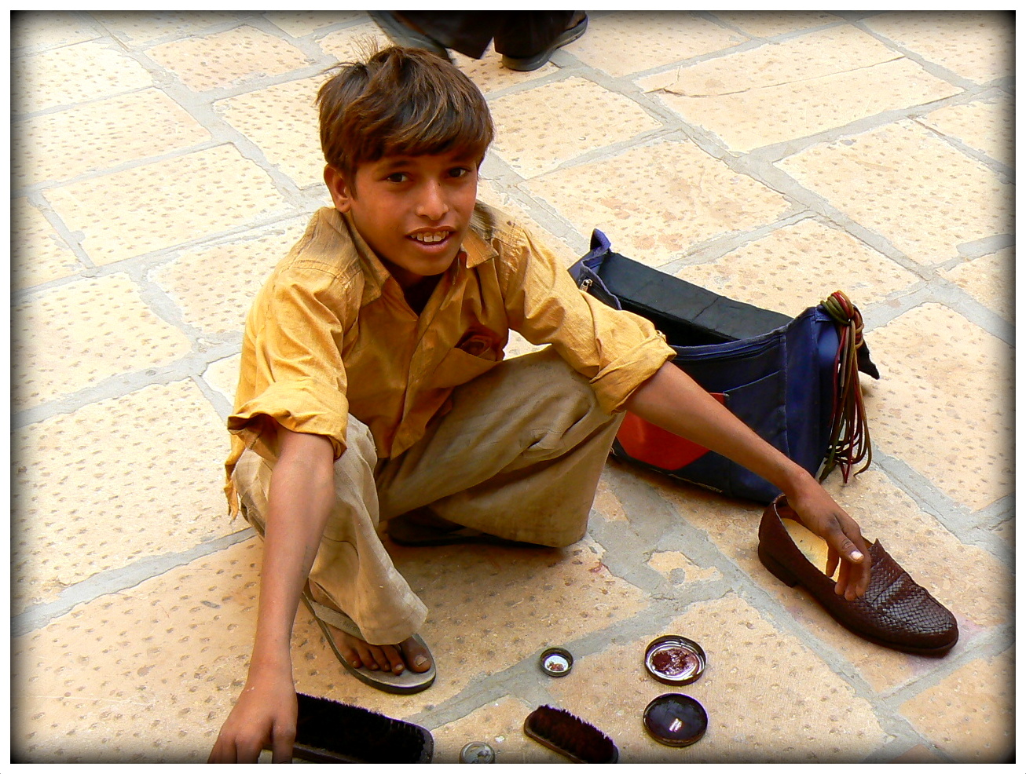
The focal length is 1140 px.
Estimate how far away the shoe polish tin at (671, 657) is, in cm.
208.0
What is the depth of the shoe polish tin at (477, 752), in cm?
191.2
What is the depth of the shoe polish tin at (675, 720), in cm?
195.6
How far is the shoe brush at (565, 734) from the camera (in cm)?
192.4
